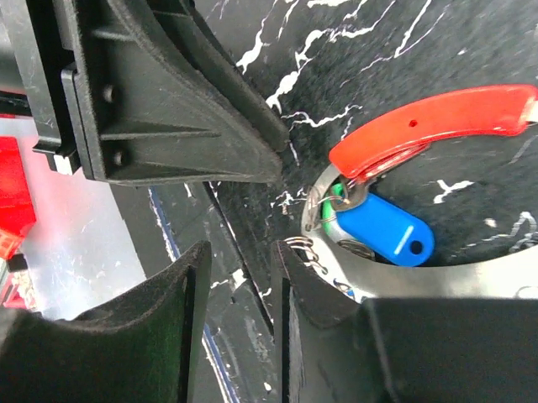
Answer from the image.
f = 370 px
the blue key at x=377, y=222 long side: 4 centimetres
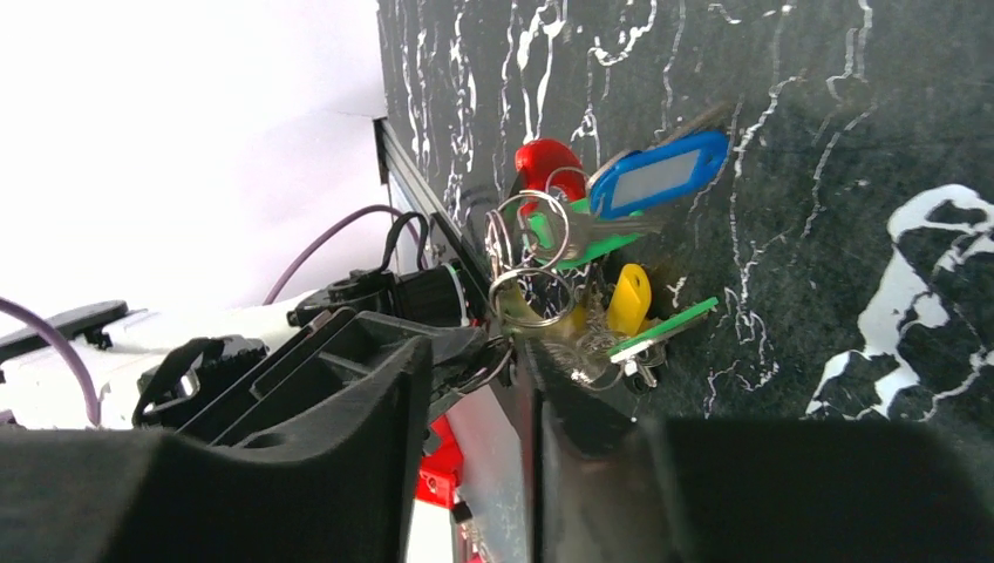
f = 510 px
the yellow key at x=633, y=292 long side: 3 centimetres
